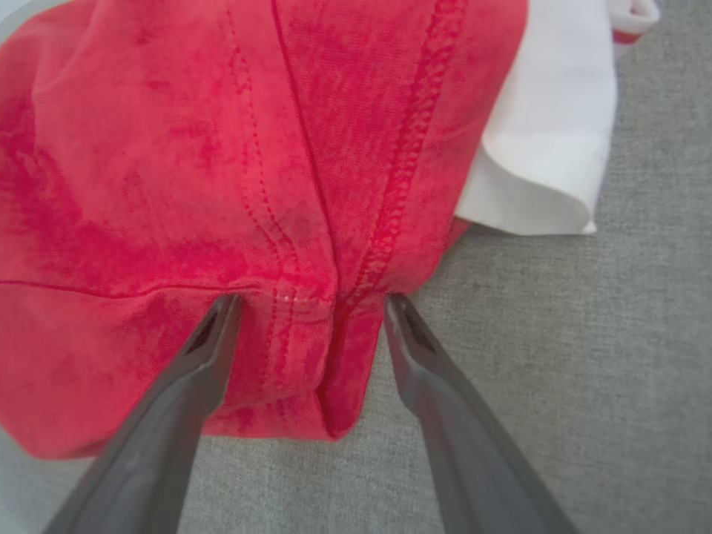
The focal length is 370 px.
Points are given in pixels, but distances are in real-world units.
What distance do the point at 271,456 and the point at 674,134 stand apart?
155 mm

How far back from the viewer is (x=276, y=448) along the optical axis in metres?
0.12

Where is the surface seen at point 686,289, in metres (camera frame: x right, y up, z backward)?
(0.084, -0.006, -0.097)

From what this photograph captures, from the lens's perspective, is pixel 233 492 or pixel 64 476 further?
pixel 64 476

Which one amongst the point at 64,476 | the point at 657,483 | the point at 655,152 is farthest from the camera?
the point at 64,476

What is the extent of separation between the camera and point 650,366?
95 millimetres

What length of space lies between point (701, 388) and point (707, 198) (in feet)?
0.16

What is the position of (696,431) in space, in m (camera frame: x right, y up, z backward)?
(0.080, -0.039, -0.089)

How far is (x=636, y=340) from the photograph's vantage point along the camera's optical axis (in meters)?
0.10

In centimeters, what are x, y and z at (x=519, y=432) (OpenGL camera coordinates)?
(4.3, -4.3, -9.9)

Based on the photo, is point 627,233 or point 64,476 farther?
point 64,476

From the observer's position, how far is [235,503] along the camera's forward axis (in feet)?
0.38

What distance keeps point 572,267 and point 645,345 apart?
0.083ft

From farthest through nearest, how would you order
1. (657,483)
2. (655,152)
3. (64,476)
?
(64,476), (655,152), (657,483)

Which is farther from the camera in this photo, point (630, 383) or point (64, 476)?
point (64, 476)

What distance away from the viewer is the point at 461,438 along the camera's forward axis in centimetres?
6.8

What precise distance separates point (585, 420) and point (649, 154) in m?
0.08

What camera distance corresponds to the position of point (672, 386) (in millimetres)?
92

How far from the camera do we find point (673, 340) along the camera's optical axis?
0.311 feet

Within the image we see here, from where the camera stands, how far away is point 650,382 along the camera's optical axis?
94 mm

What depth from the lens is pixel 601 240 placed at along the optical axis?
0.345 feet

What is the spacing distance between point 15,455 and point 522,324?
22.1cm

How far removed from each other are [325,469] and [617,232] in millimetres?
108
